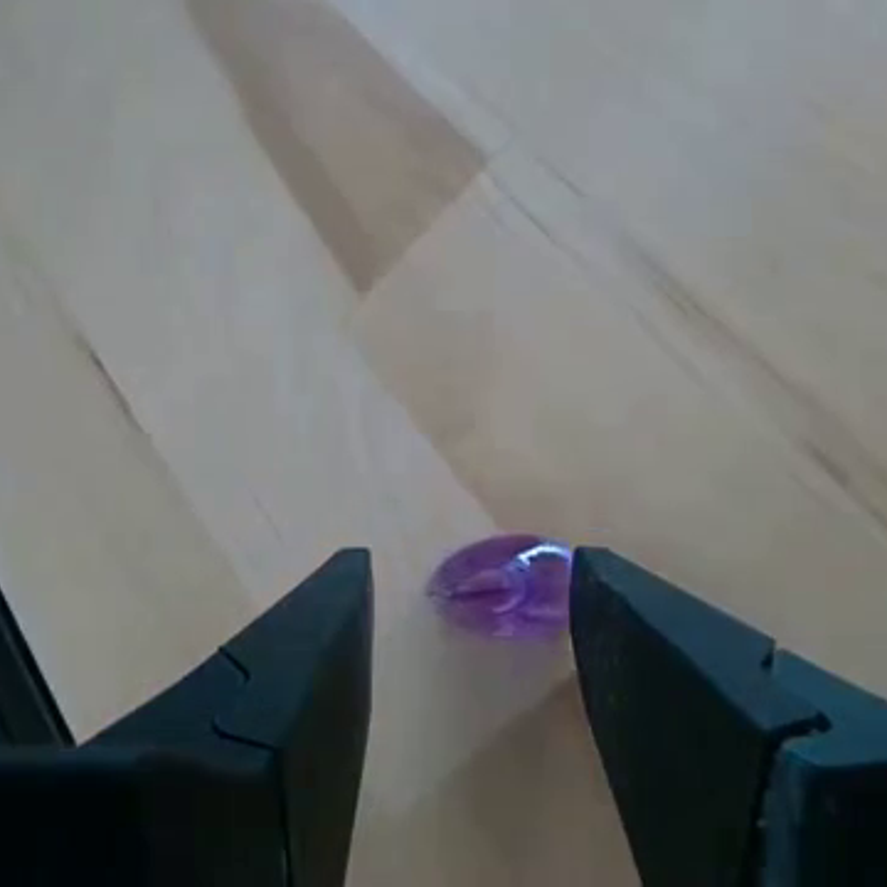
In the image from the wrist camera, what shift lines the gripper up on the small purple translucent witch-hat trinket near column 498, row 587 in inches?
0.1 inches to the right and 0.3 inches down
Tell me whether the jaws would still fall short of the small purple translucent witch-hat trinket near column 498, row 587 once pushed 0.9 inches along their axis. (Y/N)
N
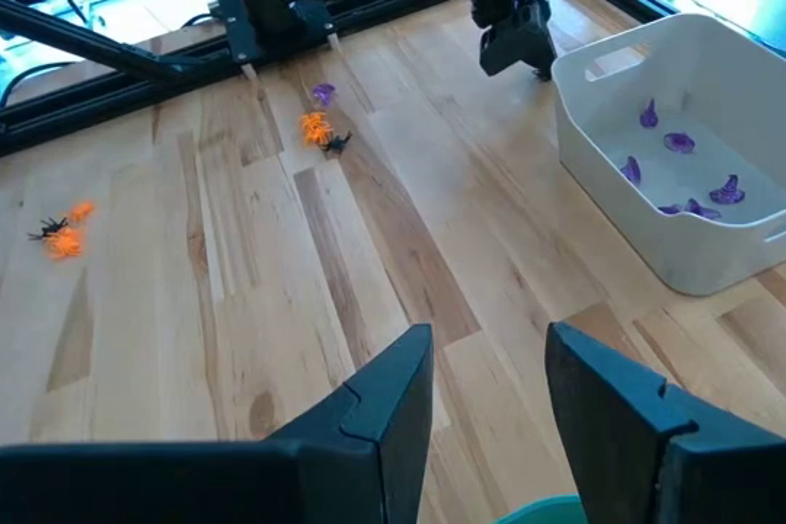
In the image from the wrist camera, what shift lines the gripper up on the white bin near column 783, row 133 in inches?
8.9 inches to the right and 1.0 inches up
Tell me whether the jaws would still fall short of the white bin near column 783, row 133 once pushed 6.2 inches along their axis. (Y/N)
Y
